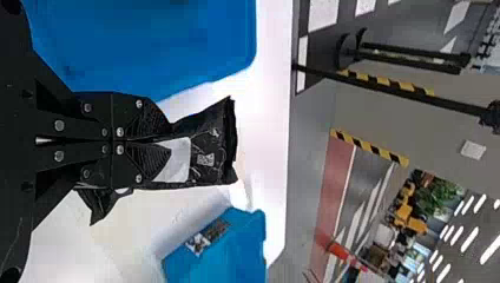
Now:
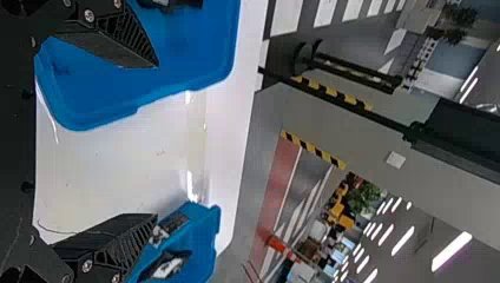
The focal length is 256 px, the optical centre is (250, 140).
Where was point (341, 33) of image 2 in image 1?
[389, 17]
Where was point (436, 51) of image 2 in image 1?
out of view
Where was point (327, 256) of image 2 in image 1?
[397, 264]
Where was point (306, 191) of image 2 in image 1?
[365, 193]
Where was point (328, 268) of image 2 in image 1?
[400, 277]
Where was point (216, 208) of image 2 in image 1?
[259, 212]
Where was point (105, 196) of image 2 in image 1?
[140, 204]
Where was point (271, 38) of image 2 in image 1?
[310, 34]
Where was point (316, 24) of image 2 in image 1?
[358, 11]
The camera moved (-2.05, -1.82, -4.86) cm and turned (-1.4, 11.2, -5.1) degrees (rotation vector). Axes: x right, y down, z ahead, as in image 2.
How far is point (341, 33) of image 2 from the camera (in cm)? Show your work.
In image 1: (389, 17)
Lens distortion: small
Without the rotation = (389, 17) rotated by (1.4, -11.2, 5.1) degrees = (340, 30)
Parallax in y = 30 - 33 = -3 px, too small to triangulate
Depth: about 310.1 cm
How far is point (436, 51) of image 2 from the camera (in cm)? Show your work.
In image 1: out of view, so can't triangulate
Depth: about 1004.0 cm
